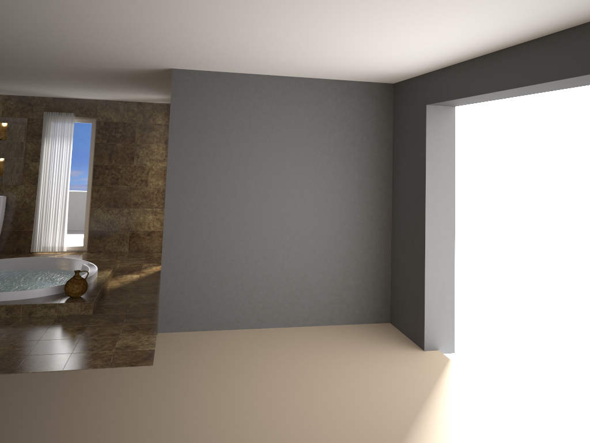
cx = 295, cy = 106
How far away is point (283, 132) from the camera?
16.7 ft

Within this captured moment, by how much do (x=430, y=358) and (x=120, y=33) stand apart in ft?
12.0

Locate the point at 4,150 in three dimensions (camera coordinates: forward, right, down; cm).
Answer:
(794, -462, 70)

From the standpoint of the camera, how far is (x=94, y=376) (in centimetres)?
372

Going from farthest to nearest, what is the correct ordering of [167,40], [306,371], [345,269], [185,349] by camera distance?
[345,269]
[185,349]
[306,371]
[167,40]

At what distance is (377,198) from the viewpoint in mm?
5240

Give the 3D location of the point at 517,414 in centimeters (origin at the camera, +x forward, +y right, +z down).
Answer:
(338, 151, 208)

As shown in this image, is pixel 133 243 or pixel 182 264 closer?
pixel 182 264

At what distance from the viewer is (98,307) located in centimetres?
535

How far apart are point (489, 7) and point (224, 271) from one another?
3.51m

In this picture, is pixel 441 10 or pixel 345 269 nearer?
pixel 441 10

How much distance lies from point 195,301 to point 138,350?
26.5 inches

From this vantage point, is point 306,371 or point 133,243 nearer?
point 306,371

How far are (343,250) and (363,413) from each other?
1.88 meters

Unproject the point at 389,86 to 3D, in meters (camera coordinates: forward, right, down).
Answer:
(5.38, 1.02, -0.22)

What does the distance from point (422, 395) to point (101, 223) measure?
20.1 ft

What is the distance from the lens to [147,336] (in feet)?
14.9

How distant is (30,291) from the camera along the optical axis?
5.17 meters

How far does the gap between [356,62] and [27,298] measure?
4146mm

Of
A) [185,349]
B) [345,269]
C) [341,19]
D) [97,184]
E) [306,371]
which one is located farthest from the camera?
[97,184]

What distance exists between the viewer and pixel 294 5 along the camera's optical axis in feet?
8.82

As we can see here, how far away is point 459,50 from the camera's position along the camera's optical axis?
3657mm

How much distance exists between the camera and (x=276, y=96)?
5.09m
